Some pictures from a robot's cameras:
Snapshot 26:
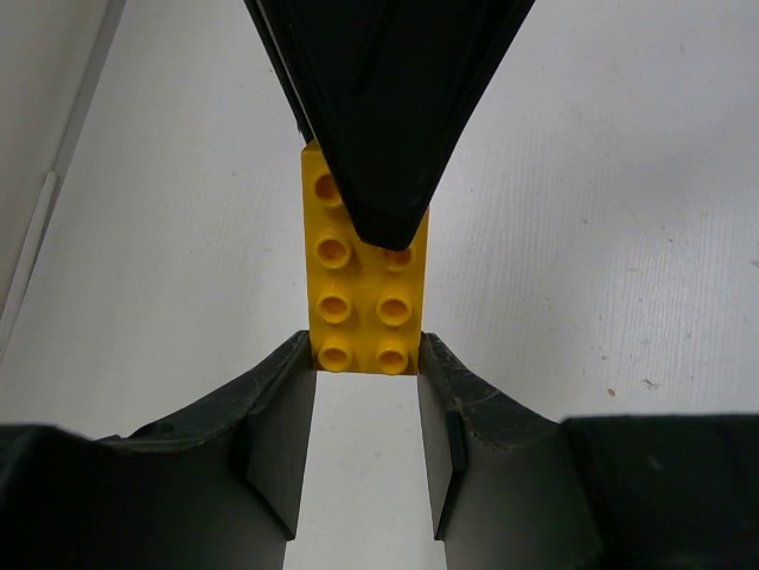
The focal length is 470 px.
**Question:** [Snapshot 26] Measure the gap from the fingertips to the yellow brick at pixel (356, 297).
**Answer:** 2.6 centimetres

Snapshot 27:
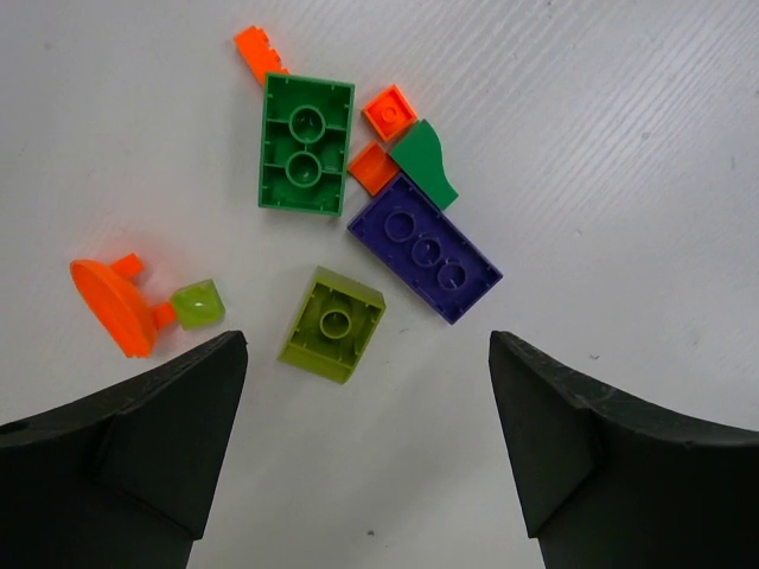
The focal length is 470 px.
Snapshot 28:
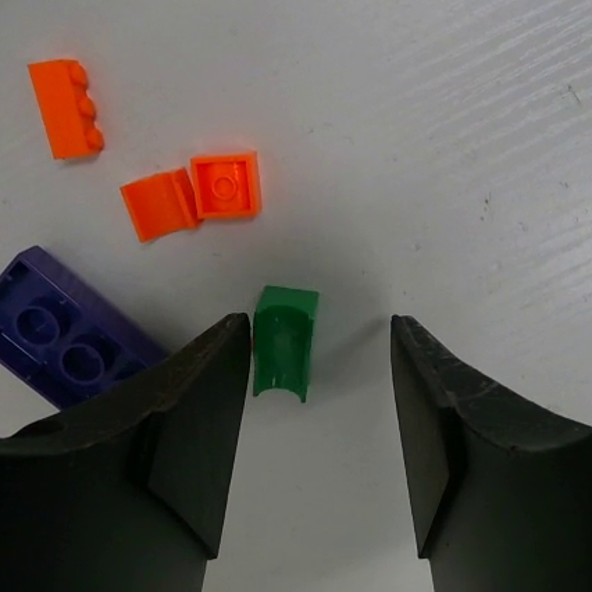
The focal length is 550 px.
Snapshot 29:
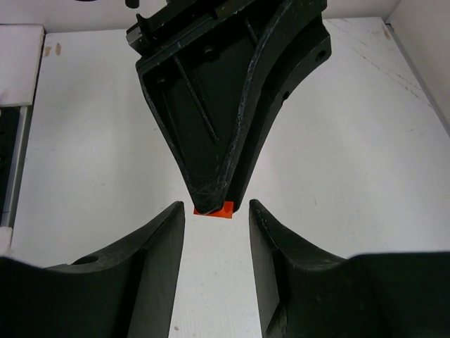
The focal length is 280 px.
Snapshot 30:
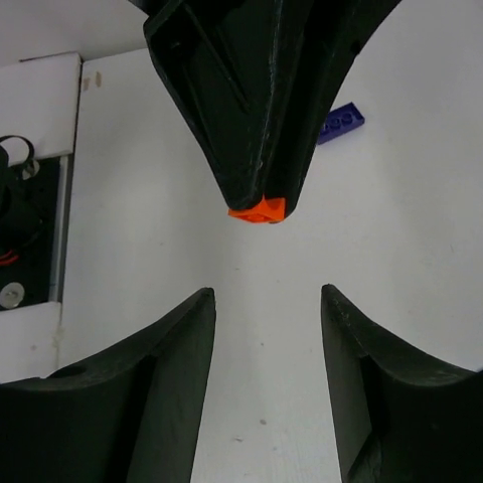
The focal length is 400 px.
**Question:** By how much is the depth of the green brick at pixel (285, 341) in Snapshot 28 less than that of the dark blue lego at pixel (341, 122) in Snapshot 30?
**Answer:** 32.6 centimetres

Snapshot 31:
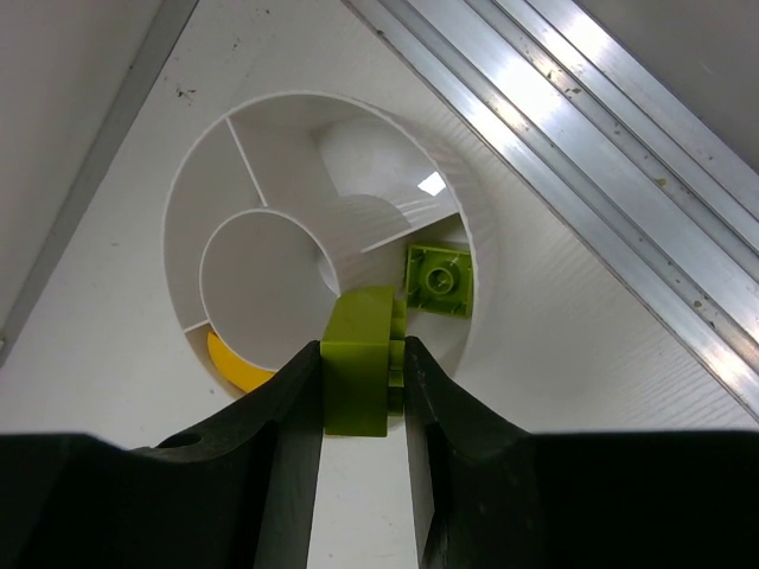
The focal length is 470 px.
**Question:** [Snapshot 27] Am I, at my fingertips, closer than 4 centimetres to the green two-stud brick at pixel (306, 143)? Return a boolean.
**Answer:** false

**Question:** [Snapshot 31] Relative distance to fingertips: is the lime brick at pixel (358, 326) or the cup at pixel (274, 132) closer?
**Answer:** the lime brick

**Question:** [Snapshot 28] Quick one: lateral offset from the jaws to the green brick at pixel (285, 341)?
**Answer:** left 0.9 centimetres

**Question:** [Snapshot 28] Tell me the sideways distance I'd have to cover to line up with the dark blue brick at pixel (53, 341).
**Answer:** left 7.3 centimetres

